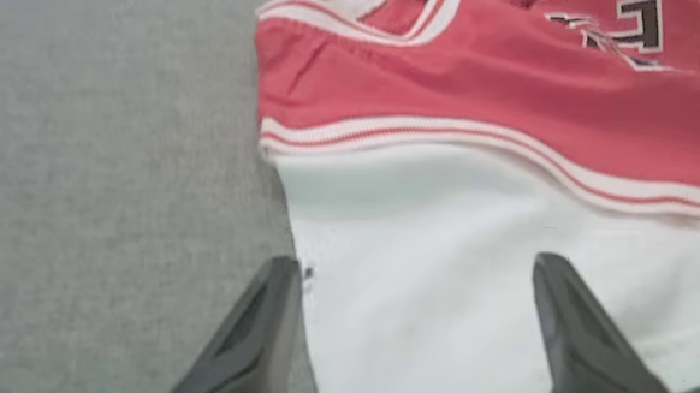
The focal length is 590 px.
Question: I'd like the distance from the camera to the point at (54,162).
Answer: approx. 18cm

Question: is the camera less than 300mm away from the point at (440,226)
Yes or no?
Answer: yes

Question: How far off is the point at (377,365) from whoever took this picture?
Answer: approx. 13cm

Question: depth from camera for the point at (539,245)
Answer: approx. 17cm

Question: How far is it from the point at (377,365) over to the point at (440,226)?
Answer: approx. 5cm

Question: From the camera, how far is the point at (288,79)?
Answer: approx. 21cm

